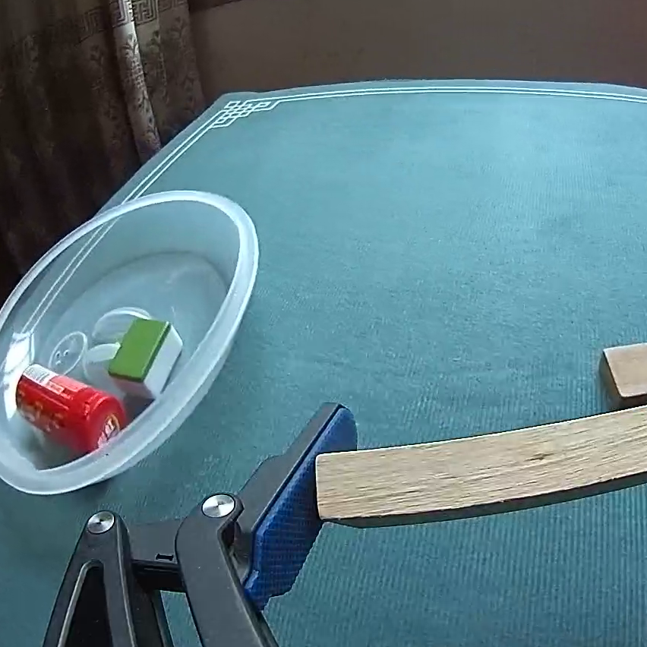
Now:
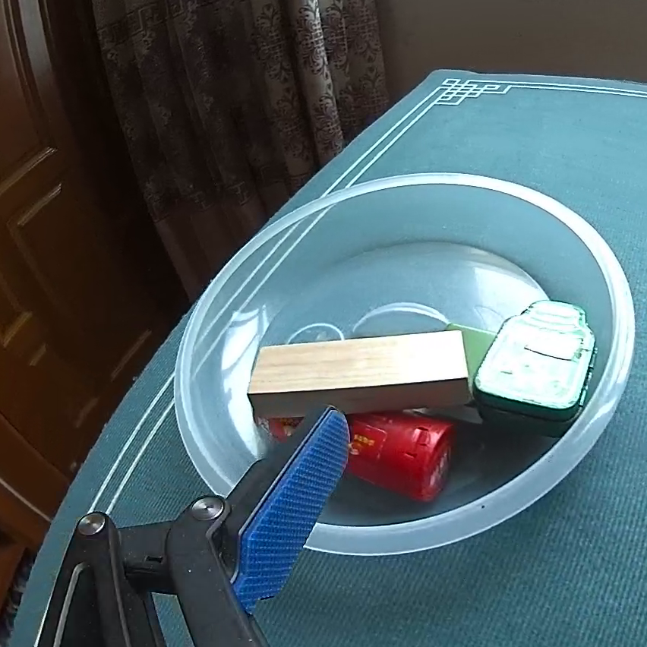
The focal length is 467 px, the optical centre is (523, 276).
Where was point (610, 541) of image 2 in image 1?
hidden
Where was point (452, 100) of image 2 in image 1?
[226, 122]
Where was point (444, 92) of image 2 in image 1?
[222, 115]
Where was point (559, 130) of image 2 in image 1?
[299, 136]
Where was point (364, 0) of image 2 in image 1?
[181, 31]
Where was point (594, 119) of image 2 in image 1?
[335, 121]
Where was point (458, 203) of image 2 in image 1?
[173, 217]
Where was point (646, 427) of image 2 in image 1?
[270, 399]
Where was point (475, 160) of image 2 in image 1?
[218, 176]
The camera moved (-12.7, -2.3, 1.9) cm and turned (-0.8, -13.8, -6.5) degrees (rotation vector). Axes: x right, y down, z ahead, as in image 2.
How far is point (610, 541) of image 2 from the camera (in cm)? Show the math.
In image 1: hidden, so can't triangulate
Depth by eye: about 15.5 cm
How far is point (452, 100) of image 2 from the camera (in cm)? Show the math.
In image 1: (226, 122)
Lens distortion: too large to triangulate
Depth by eye: about 47.1 cm
